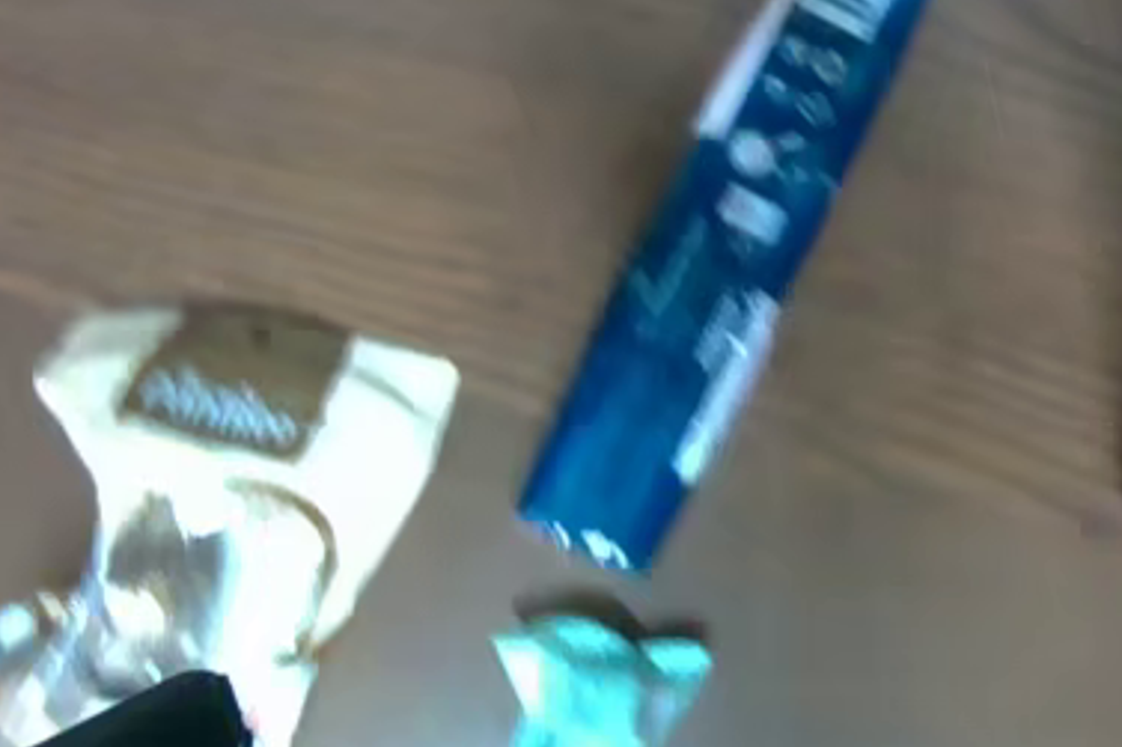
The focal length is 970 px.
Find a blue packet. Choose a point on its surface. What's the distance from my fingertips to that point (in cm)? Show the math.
Where the fingertips would meet: pixel (696, 734), depth ≈ 9.5 cm
Blue packet: pixel (683, 340), depth ≈ 34.4 cm
Ahead = object depth − fingertip depth = 34.4 − 9.5 = 24.9 cm
Right of the fingertips ≈ -0.7 cm
Down from the fingertips ≈ -5.2 cm
Total distance = √(ahead² + right² + down²) = √(24.9² + (-0.7)² + (-5.2)²) = 25.4 cm
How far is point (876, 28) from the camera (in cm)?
36.9
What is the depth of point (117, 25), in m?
0.425
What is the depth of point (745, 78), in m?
0.364
